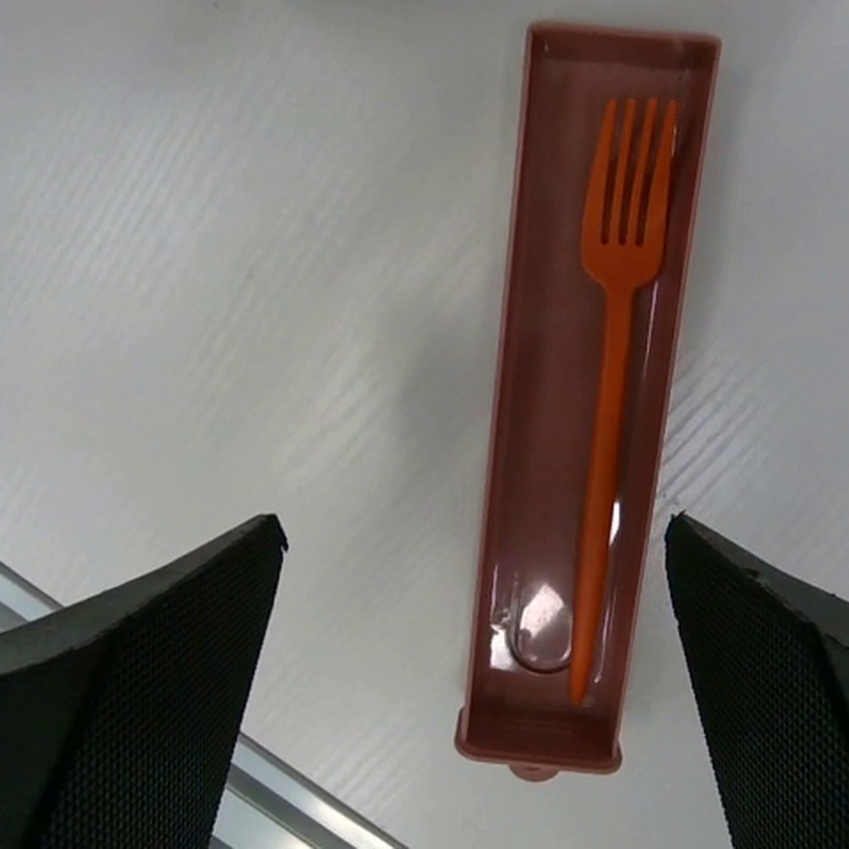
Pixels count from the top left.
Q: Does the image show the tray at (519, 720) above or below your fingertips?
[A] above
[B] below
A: B
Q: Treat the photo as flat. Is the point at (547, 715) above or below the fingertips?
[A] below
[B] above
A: A
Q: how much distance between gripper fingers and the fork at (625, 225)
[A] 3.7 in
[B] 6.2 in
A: A
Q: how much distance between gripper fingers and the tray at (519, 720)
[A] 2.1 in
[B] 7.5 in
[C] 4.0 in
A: C
